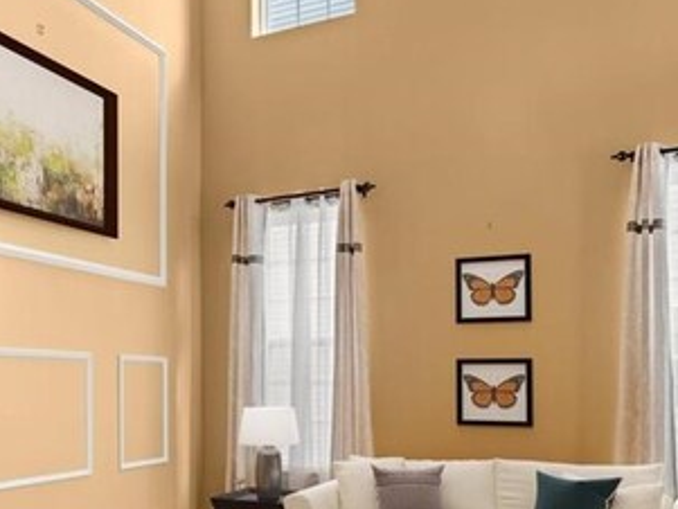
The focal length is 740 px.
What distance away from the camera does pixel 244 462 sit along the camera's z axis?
5045 millimetres

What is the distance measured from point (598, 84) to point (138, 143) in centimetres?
298

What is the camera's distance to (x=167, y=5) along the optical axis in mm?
5574

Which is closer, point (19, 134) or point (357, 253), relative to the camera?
point (19, 134)

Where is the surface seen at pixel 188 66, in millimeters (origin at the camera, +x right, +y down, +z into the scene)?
(-1131, -1380, 5761)

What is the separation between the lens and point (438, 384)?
4825 millimetres

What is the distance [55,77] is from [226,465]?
2789 millimetres

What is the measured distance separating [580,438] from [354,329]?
5.21ft

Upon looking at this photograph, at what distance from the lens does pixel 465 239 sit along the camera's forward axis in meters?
4.89

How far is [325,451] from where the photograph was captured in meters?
5.02

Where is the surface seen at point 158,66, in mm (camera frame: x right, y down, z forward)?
(-1267, -1295, 5404)

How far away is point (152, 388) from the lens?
5.00 m

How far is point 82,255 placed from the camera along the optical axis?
451 centimetres

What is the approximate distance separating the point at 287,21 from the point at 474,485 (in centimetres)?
366

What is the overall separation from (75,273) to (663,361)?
3.46 meters

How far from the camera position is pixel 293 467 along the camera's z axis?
16.5ft

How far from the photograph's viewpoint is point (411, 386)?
16.1 ft

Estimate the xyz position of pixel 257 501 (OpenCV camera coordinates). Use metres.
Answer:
(-0.52, 1.58, 4.58)

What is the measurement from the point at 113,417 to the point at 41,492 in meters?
0.70

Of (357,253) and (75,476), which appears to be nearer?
(75,476)
